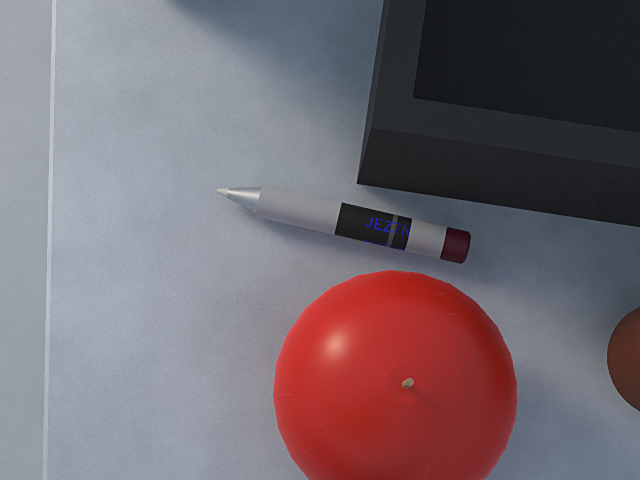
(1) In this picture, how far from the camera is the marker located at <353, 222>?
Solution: 16.5 in
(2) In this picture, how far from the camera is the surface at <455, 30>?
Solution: 17.5 in
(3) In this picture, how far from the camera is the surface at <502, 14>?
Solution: 17.6 in
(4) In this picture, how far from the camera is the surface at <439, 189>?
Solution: 16.7 in
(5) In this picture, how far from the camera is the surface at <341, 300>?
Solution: 14.4 in
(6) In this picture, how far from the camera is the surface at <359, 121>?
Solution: 17.3 in
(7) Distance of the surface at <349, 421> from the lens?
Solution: 13.7 in
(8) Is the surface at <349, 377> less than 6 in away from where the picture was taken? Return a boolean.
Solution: false
